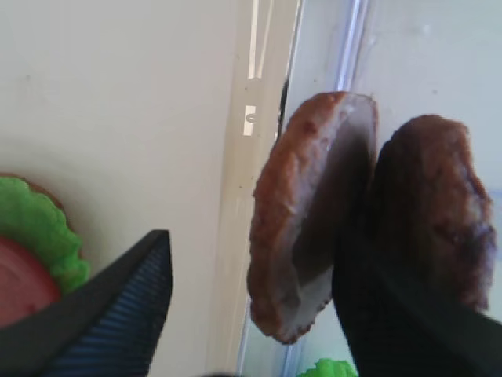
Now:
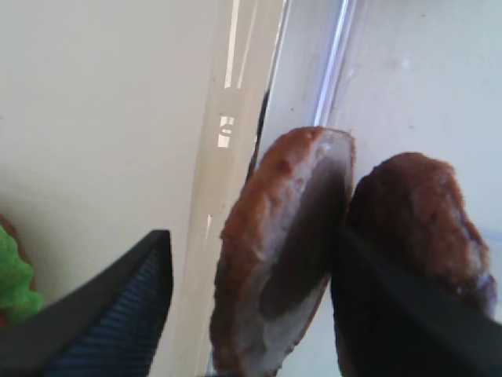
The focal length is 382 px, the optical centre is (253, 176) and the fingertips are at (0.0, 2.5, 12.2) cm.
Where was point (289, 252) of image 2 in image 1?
[317, 208]
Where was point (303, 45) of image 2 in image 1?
[323, 17]
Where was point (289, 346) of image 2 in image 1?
[321, 304]
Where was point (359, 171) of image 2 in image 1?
[382, 137]
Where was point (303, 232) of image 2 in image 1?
[331, 191]
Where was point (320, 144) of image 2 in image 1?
[343, 106]
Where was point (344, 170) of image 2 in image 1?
[368, 136]
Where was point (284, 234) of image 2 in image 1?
[312, 190]
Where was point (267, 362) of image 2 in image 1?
[301, 315]
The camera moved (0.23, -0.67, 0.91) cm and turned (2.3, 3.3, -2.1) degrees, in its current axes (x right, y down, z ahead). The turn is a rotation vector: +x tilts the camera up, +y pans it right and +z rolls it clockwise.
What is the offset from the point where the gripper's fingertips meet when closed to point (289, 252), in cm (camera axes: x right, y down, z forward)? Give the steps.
In image 1: (317, 208)
Lens distortion: small
With the camera's turn undone = (317, 208) rotated by (-2.3, -3.3, 2.1) degrees = (293, 225)
Disparity in y = 225 - 252 = -27 px
Pixels from centre = 225 - 176 = 49 px
Depth = (focal length * move down - pixels from centre * move ahead) / disparity = (382 * (-0.67) - 49 * 0.91) / (-27) = (-255.94 - 44.59) / (-27) = -300.53 / (-27) = 11.1 cm
Right of the camera = (x - centre x) * depth / focal length = (289 - 253) * 11.1 / 382 = 1.0 cm
Down from the camera = (y - centre y) * depth / focal length = (252 - 176) * 11.1 / 382 = 2.2 cm
From the fingertips = (right, down, depth) - fingertips = (1.0, 2.2, 11.1) - (0.0, 2.5, 12.2) = (1.0, -0.3, -1.1) cm
Would the fingertips close on that exact spot? yes
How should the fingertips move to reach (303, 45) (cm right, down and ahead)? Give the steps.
In image 1: (323, 17)
Lens distortion: small
With the camera's turn undone = (323, 17) rotated by (-2.3, -3.3, 2.1) degrees = (305, 38)
Disparity in y = 38 - 45 = -7 px, too small to triangulate
Depth by eye ≈ 17.0 cm
Right of the camera = (x - centre x) * depth / focal length = (303 - 253) * 17.0 / 382 = 2.2 cm
Down from the camera = (y - centre y) * depth / focal length = (45 - 176) * 17.0 / 382 = -5.8 cm
From the fingertips = (right, down, depth) - fingertips = (2.2, -5.8, 17.0) - (0.0, 2.5, 12.2) = (2.2, -8.3, 4.8) cm
Would the fingertips close on that exact spot? no
